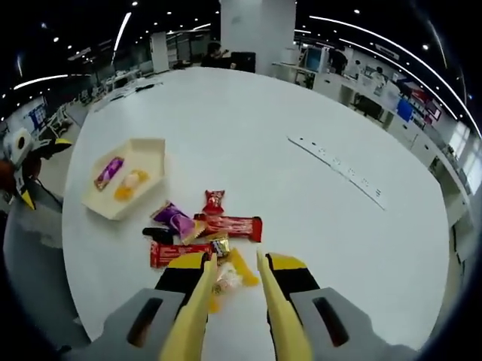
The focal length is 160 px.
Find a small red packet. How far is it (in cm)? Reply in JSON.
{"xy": [236, 226], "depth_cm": 20.5}
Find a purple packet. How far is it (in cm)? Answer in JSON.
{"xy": [116, 163], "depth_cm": 27.8}
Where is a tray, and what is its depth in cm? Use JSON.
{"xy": [143, 153], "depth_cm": 31.7}
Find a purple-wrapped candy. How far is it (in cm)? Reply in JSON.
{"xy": [169, 214], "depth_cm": 20.3}
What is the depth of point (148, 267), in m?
0.170
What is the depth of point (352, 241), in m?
0.194
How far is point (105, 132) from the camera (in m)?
0.425
